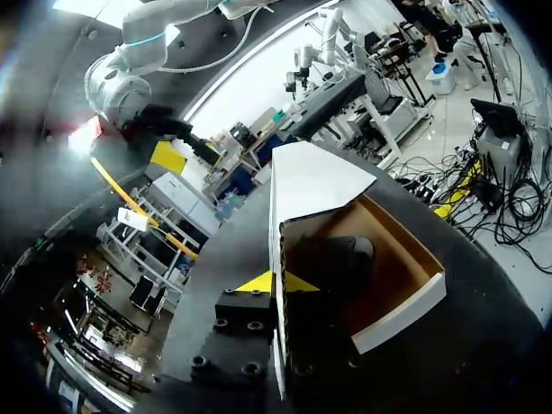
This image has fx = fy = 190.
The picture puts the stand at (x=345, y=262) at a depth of 0.188 m.
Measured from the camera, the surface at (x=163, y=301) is 1.369 m away.
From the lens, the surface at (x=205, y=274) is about 0.513 m away.
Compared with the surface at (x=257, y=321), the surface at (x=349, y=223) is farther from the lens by 0.160 m.
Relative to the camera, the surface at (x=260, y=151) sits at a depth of 4.384 m.
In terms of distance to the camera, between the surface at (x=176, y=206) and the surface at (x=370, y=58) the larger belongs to the surface at (x=176, y=206).
